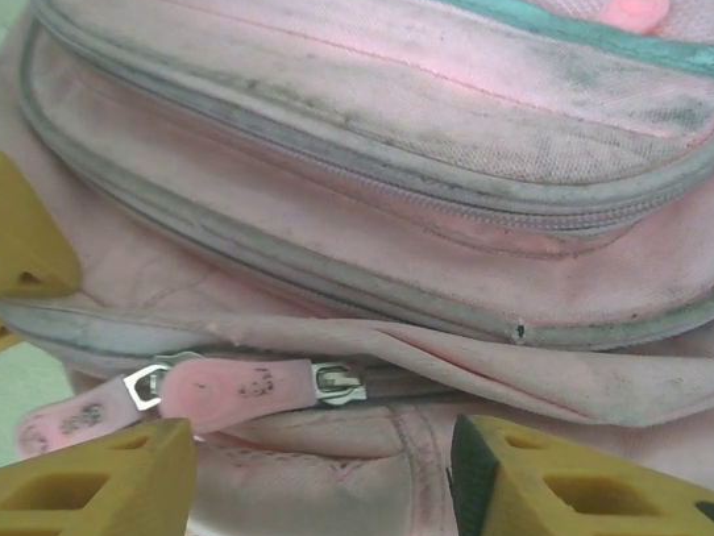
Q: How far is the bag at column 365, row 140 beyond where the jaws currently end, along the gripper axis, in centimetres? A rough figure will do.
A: 5 centimetres
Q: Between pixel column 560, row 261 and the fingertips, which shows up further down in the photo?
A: The fingertips
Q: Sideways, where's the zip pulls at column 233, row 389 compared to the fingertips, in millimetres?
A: Left 19 millimetres
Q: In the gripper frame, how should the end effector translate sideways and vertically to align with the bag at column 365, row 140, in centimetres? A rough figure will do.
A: Right 1 centimetre / up 4 centimetres
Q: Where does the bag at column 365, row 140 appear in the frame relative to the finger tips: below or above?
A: Above
